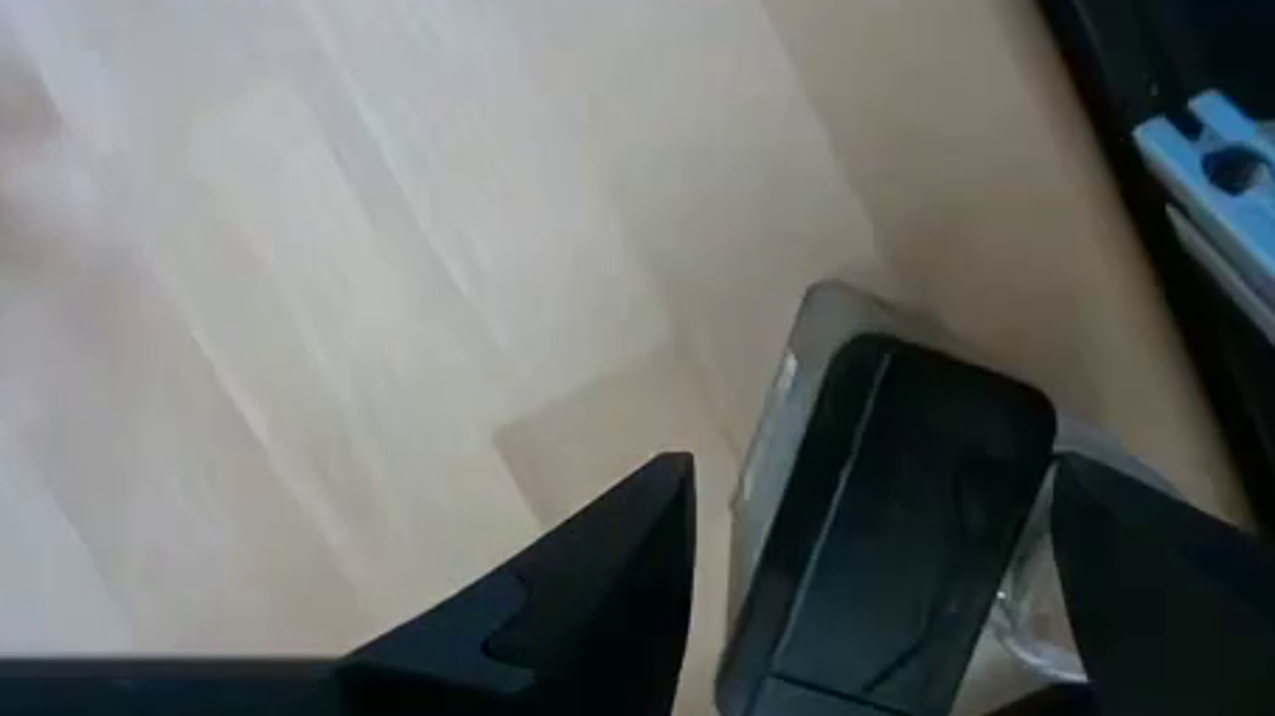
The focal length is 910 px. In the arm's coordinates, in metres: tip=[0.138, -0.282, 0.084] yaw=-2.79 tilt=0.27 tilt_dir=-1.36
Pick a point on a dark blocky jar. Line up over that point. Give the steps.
Dark blocky jar: pixel (877, 548)
Where the gripper would land: (842, 478)
Offset right in the image ≈ 0.005 m
Offset up in the image ≈ -0.009 m
Image right, in the arm's axes = (cos(yaw), sin(yaw)) = (cos(-2.79), sin(-2.79)) = (-0.939, -0.344)
Image up, in the arm's axes = (-sin(yaw), cos(yaw)) = (0.344, -0.939)
Move = offset right × image right + offset up × image up = 0.005 × (-0.939, -0.344) + (-0.009) × (0.344, -0.939) = (-0.008, 0.007) m
Target = tip + move = (0.138, -0.282) + (-0.008, 0.007) = (0.130, -0.275) m
Distance to move = √((-0.008)² + 0.007²) = 0.011 m
Lined up to begin with (within 0.02 m)? 0.011 < 0.02, so yes
